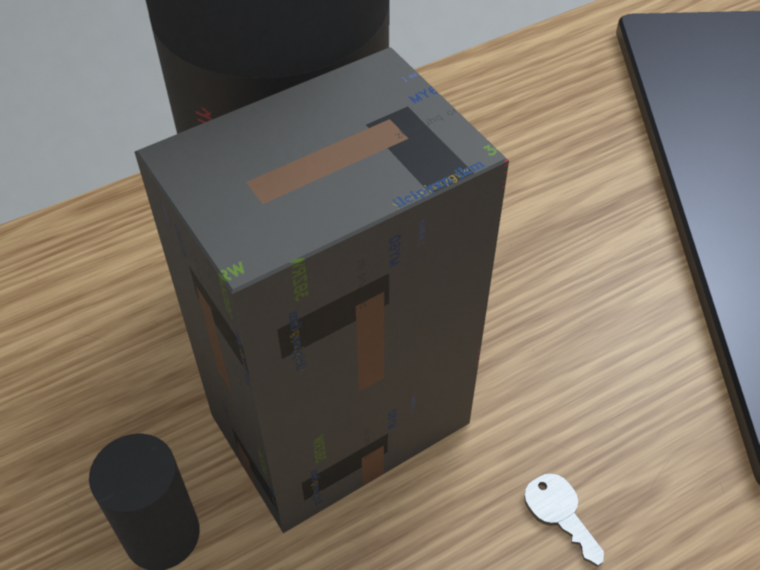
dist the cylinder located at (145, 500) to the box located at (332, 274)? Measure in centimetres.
around 11.8 centimeters

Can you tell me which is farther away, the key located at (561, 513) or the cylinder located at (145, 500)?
the key

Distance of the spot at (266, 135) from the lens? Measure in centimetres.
around 28.2 centimeters

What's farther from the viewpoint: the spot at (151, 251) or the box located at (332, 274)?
the spot at (151, 251)

